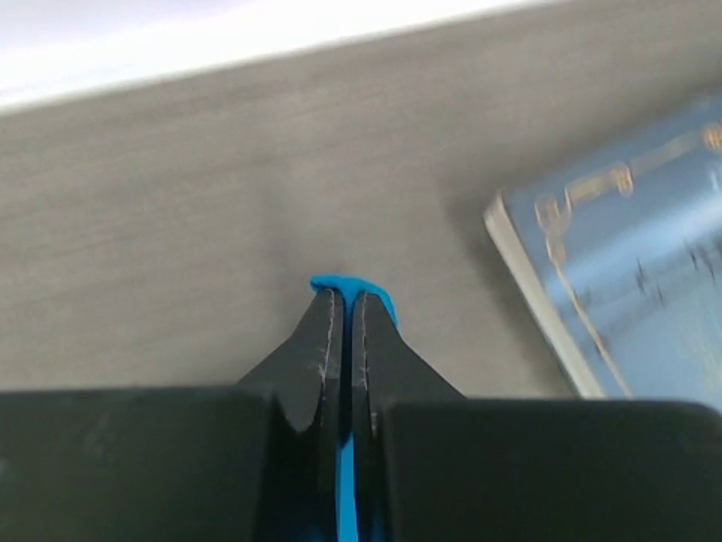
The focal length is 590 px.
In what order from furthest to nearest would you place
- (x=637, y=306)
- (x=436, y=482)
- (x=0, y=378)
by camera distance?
1. (x=0, y=378)
2. (x=637, y=306)
3. (x=436, y=482)

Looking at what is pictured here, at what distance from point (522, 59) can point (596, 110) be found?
0.04 metres

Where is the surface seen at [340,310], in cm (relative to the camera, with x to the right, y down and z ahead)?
(-0.4, 0.8, 12.9)

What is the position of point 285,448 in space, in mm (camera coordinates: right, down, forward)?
(-6, 13, 44)

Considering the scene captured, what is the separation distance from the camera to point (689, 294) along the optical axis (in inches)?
6.52

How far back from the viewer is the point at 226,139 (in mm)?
219

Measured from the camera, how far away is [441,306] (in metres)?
0.21

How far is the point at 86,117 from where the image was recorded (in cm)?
22.2

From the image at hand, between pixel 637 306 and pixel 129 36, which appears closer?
pixel 637 306

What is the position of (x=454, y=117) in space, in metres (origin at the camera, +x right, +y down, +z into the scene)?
(0.035, -0.058, 0.219)

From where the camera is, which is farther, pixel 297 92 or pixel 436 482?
pixel 297 92

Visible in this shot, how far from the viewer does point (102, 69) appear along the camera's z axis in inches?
8.74

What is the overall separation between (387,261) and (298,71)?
8.2 cm

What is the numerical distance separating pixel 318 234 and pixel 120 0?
4.30 inches

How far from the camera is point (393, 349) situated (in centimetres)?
10.4

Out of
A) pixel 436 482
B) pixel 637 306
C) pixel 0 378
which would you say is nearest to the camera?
pixel 436 482

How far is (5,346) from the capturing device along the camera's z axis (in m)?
0.21

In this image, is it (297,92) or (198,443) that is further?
(297,92)

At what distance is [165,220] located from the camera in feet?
0.70

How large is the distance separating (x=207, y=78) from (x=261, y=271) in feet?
0.26

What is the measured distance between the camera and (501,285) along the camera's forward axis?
208 millimetres

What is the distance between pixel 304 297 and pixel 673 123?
0.429 ft

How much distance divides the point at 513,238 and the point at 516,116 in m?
0.07
